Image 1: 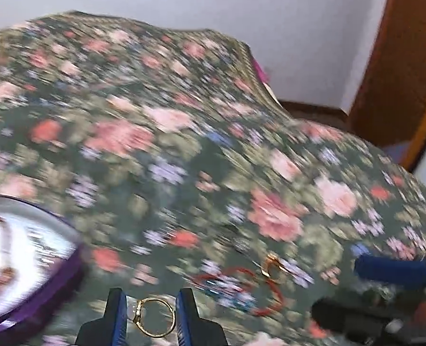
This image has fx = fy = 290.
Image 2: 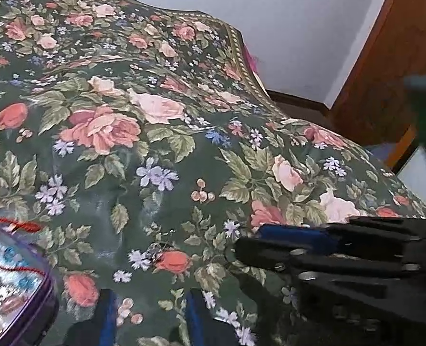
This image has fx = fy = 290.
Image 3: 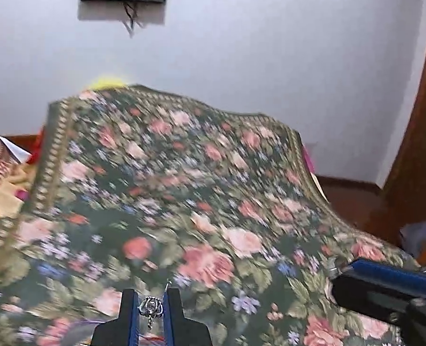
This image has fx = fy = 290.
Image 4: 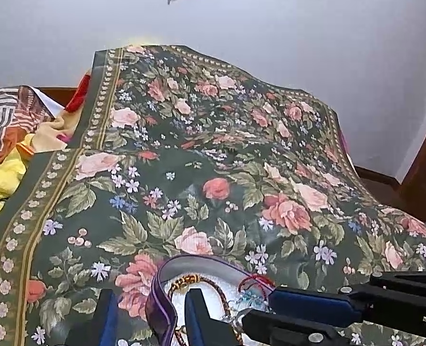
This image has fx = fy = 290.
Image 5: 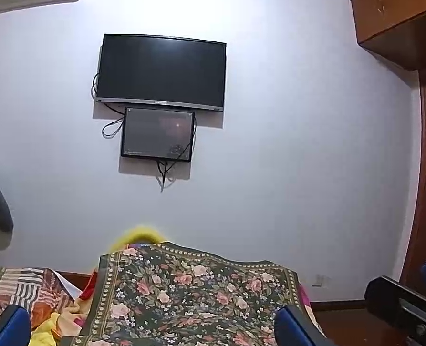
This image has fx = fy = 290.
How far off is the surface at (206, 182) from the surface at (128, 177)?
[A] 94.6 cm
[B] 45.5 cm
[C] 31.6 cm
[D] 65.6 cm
[B]
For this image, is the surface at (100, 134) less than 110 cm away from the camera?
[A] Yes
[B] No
[B]
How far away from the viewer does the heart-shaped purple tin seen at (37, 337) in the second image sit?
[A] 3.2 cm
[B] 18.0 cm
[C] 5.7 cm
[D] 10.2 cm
[D]
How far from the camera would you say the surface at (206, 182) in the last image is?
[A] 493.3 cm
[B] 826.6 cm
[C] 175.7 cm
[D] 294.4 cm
[C]
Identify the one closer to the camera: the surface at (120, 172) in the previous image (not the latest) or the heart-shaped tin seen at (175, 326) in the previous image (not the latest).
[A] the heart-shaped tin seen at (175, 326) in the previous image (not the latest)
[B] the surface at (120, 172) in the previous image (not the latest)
[A]
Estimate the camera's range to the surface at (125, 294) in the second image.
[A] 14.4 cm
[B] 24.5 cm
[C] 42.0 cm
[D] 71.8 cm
[A]
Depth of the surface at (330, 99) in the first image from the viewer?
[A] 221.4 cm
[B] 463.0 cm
[A]
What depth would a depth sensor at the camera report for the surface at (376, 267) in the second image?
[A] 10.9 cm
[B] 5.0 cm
[A]
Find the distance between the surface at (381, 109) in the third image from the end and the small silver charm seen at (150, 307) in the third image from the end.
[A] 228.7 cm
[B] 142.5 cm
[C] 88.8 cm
[A]
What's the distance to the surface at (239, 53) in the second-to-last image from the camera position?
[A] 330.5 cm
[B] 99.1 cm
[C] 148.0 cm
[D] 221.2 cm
[C]
